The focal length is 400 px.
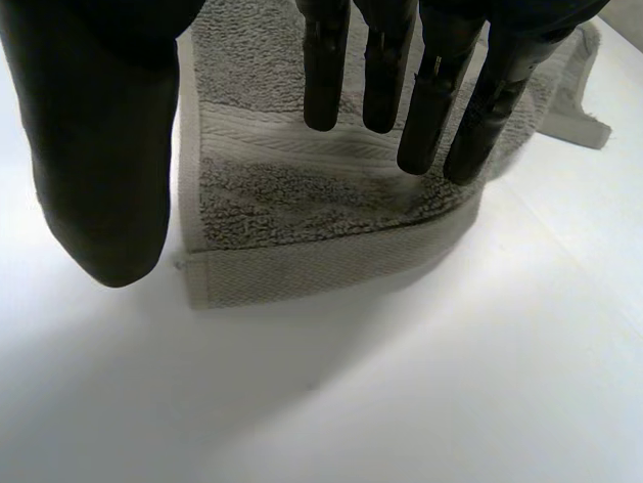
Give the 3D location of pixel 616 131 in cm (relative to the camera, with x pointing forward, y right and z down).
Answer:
(35.7, 26.3, -9.8)

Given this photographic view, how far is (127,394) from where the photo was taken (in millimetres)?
122

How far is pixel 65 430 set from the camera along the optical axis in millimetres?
113

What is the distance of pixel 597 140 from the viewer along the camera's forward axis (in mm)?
314

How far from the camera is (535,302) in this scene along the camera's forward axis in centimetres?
19.7

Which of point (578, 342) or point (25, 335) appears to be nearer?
point (25, 335)

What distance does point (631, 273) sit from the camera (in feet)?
0.784

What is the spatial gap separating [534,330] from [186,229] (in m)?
0.160

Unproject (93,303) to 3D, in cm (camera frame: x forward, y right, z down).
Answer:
(13.1, -7.5, 2.0)

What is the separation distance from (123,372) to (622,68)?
0.626m

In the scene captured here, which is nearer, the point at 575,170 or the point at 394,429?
the point at 394,429

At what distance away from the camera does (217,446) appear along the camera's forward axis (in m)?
0.122

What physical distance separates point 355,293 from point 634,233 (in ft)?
0.721

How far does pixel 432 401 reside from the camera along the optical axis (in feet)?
0.497

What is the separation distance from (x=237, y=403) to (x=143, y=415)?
28mm

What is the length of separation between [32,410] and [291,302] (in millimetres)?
85

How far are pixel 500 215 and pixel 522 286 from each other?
4.3 cm

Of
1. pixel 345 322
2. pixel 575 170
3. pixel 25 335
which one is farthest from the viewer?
pixel 575 170

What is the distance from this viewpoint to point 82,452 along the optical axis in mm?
112

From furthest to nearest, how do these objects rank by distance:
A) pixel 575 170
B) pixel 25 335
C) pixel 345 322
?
pixel 575 170
pixel 345 322
pixel 25 335

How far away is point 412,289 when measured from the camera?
0.174 m

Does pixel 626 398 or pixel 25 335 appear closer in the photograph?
pixel 25 335

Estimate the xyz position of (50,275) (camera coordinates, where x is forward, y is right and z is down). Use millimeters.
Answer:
(131, -90, 11)
